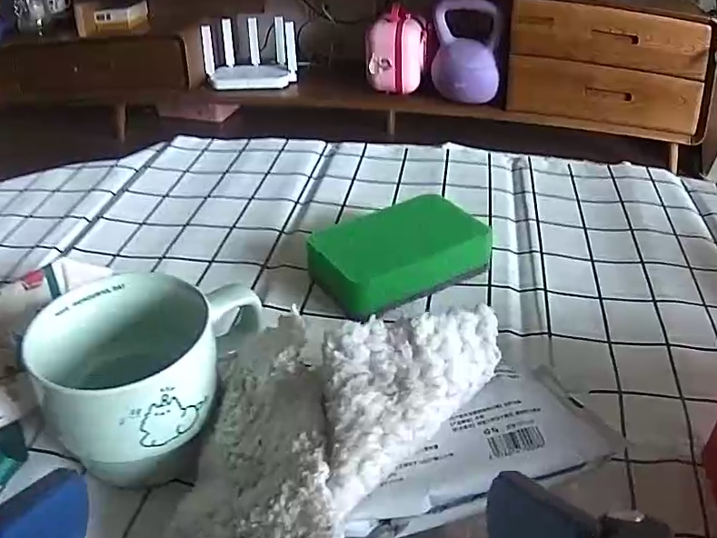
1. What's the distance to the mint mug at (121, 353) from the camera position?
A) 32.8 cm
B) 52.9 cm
A
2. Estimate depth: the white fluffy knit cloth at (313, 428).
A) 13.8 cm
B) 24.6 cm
B
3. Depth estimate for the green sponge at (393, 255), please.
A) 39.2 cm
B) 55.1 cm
A
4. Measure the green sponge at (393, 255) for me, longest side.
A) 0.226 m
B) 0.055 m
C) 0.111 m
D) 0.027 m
C
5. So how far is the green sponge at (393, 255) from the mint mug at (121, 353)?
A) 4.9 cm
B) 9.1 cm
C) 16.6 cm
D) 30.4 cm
C
